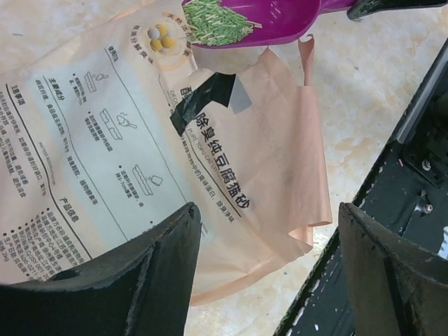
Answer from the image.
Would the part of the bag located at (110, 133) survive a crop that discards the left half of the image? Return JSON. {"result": "no"}
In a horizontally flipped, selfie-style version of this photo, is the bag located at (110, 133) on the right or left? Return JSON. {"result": "right"}
